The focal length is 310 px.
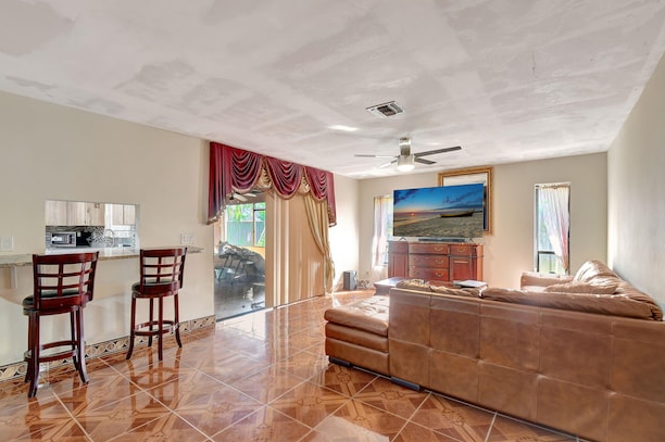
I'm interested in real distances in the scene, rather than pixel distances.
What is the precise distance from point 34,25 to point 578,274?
5610 millimetres

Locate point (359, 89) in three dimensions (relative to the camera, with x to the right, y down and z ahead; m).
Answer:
(0.23, -1.13, 2.71)

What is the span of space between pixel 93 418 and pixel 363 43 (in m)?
3.19

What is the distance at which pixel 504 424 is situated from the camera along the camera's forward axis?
2156mm

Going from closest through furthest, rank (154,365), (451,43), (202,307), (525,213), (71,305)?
(451,43)
(71,305)
(154,365)
(202,307)
(525,213)

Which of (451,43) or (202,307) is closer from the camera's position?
(451,43)

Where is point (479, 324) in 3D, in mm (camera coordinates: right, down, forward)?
(1060, 746, 2271)

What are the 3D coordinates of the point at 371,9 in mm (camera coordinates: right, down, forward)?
(209, -1159, 1728)

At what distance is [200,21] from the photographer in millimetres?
1809

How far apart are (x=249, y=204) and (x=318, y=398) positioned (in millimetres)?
5601

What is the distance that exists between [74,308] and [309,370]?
82.5 inches

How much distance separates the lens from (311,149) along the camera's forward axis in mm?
4673

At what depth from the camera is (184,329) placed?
3.98 m

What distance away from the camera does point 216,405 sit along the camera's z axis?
2365 mm

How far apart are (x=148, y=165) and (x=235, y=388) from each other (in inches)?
106

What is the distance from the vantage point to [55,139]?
9.91 ft

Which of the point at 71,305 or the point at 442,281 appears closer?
the point at 71,305

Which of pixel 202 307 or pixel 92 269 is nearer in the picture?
pixel 92 269

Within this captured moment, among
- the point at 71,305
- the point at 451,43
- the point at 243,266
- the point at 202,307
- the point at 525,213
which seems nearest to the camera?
the point at 451,43

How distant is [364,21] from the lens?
1831 millimetres

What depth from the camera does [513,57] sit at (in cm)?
221

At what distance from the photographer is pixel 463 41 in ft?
6.66

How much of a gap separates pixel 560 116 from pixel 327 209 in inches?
158
